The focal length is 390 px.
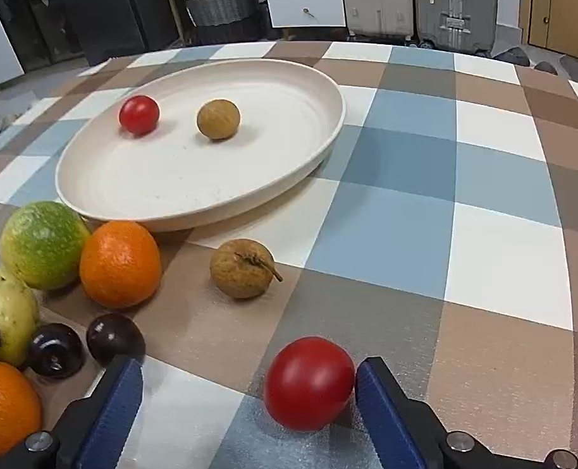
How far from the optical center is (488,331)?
0.480 ft

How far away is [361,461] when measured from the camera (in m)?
0.117

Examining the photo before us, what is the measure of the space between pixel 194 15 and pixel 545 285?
217.0 centimetres

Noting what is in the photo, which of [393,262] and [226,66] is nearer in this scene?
[393,262]

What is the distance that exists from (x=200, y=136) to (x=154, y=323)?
0.155 m

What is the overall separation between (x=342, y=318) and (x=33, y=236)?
6.02 inches

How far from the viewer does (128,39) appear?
2.014 meters

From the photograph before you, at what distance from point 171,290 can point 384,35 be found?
183.2 centimetres

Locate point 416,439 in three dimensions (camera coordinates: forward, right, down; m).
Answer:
(0.075, 0.030, 0.045)

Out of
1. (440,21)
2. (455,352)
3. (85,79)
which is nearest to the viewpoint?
(455,352)

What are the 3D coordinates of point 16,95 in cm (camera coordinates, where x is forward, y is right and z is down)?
(234.1, -207.7, -115.1)

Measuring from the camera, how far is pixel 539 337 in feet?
0.458

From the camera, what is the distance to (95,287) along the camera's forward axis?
0.516 ft

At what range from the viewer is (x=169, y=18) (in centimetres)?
206.9

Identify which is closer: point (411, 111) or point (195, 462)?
point (195, 462)

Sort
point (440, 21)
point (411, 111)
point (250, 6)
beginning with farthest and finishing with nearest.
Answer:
point (250, 6) > point (440, 21) > point (411, 111)

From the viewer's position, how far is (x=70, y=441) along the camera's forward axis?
6.5cm

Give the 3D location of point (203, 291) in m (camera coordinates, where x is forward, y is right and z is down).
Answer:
(0.179, -0.040, 0.027)

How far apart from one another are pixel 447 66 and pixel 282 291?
0.972ft

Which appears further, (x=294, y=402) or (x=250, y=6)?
(x=250, y=6)

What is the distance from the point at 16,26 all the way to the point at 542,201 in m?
3.557

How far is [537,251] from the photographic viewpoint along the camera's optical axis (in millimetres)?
171

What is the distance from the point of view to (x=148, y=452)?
125 millimetres
